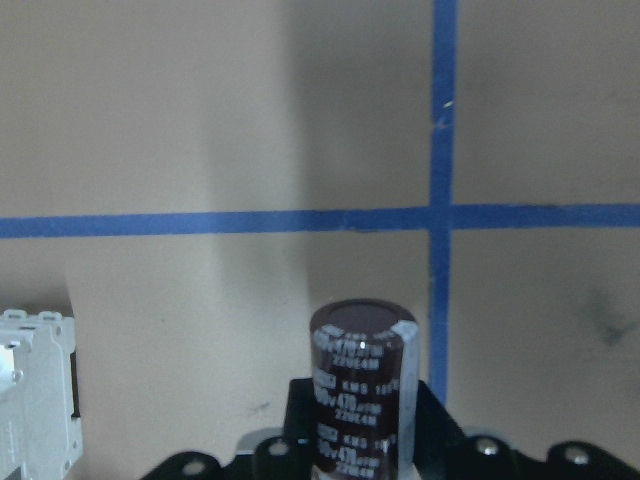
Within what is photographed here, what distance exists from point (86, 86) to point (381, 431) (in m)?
0.19

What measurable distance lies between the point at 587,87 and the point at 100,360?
0.835ft

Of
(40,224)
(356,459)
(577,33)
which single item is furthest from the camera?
(40,224)

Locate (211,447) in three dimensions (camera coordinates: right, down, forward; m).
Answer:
(-0.056, 0.104, 0.231)

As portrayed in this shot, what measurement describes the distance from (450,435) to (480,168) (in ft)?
0.40

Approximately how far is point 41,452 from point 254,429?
0.09 m

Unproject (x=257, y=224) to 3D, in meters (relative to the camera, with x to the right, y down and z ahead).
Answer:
(-0.031, -0.007, 0.211)

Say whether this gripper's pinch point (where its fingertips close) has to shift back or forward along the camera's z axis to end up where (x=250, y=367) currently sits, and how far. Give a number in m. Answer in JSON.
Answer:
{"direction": "forward", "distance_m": 0.062}

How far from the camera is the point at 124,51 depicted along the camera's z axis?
7.98 inches

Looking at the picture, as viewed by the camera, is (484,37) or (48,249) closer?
(484,37)

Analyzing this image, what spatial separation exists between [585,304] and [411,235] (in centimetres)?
8.5

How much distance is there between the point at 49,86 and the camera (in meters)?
0.21

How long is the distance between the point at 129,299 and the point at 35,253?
0.05 meters

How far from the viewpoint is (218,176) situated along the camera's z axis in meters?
0.21

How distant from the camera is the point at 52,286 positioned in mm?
222

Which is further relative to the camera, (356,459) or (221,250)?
(221,250)

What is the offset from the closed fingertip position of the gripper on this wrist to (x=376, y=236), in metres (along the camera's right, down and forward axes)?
(0.012, -0.060, 0.049)

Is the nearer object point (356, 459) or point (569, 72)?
point (356, 459)

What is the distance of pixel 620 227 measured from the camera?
7.96 inches

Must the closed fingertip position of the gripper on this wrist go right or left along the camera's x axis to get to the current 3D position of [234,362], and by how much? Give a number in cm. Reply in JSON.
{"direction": "left", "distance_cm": 5.5}

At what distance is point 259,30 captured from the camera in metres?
0.20

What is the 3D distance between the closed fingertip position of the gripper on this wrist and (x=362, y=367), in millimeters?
43

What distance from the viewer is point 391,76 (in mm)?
198

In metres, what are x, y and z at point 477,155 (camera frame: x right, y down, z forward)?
(0.066, -0.036, 0.201)

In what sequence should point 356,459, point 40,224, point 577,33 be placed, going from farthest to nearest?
point 40,224, point 577,33, point 356,459

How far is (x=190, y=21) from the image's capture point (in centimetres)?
19.9

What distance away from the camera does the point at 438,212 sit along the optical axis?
0.675 feet
